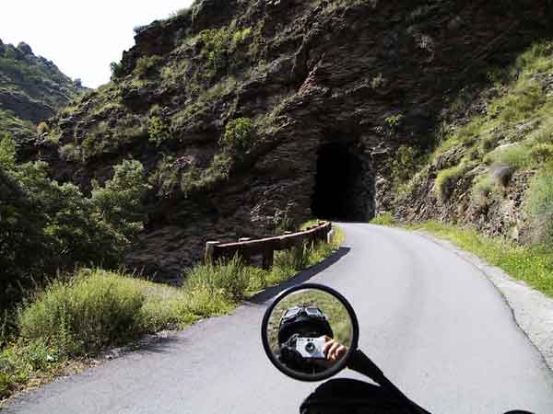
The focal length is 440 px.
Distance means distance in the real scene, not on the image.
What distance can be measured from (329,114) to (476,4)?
13032mm

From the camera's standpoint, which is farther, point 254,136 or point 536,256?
point 254,136

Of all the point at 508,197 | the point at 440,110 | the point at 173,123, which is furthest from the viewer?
the point at 173,123

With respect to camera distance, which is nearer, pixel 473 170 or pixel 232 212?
pixel 473 170

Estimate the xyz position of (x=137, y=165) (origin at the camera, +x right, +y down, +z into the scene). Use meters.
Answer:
(-11.44, -3.46, 36.25)

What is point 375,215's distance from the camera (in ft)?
106

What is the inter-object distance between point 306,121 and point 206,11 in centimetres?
2109

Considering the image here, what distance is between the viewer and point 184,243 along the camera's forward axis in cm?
3838

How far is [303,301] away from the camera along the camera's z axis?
223 centimetres

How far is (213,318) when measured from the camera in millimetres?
6477

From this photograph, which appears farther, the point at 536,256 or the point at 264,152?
the point at 264,152

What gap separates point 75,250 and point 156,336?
16.5m

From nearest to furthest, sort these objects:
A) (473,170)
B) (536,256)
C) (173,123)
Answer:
(536,256) < (473,170) < (173,123)

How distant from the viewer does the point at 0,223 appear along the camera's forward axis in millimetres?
11828

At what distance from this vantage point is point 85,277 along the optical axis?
6.29m

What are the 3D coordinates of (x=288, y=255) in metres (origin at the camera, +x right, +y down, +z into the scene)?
(0.32, 1.25, 11.39)

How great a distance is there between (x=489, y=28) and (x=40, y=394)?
116 feet

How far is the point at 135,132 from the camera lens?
43031 mm

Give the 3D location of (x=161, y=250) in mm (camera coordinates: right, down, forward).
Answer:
(-10152, 3873, 38875)

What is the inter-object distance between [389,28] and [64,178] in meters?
34.7

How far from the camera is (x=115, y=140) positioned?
1715 inches

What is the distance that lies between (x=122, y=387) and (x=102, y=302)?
173cm

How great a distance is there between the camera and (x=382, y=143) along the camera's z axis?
109ft
